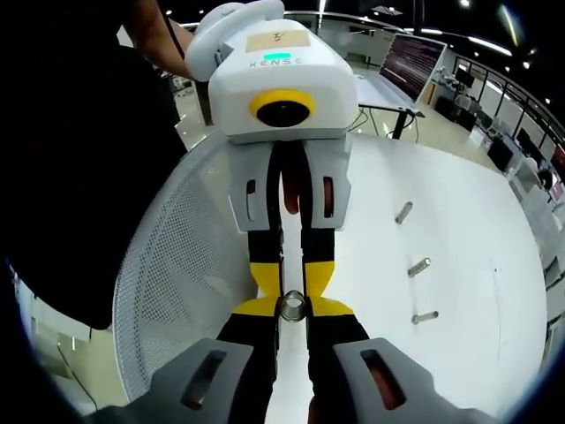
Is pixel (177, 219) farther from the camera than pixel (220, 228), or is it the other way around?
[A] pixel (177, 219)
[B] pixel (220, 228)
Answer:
[B] pixel (220, 228)
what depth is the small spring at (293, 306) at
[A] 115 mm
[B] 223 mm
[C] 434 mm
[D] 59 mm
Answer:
[A] 115 mm
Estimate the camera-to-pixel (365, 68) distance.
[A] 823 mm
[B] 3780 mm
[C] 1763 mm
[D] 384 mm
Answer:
[B] 3780 mm
